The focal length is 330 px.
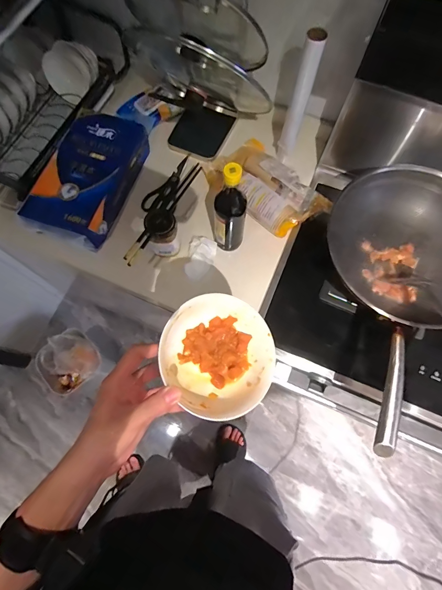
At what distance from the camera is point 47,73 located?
2.579 ft

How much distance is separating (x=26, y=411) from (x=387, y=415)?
1.582m

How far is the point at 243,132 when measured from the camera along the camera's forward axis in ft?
2.861

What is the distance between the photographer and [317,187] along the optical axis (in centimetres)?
83.5

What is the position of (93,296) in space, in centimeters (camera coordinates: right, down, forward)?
(-62.2, 0.9, 158.9)

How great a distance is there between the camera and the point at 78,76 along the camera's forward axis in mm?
815

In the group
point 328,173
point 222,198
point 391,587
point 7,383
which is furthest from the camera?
point 7,383

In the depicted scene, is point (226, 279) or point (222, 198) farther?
point (226, 279)

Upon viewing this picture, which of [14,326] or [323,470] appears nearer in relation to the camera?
[323,470]

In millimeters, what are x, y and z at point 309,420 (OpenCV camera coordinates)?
(391, 553, 1436)

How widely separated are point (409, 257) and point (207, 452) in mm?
1133

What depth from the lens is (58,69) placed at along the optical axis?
79.0cm

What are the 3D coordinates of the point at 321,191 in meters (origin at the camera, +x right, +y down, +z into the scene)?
(0.258, -0.265, 0.834)

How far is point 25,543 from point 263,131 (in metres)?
0.945

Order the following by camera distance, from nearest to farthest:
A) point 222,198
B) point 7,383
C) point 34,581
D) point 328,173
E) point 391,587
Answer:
point 34,581
point 222,198
point 328,173
point 391,587
point 7,383

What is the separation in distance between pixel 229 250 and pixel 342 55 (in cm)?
50.4

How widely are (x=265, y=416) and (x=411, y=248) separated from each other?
1.017 m

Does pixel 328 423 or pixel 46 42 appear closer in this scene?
pixel 46 42

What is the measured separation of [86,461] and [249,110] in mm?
885

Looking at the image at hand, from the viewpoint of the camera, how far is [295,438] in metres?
1.422

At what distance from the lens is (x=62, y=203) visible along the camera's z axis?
2.369 ft

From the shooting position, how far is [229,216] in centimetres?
64.1

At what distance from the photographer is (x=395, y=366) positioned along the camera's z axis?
0.519 metres
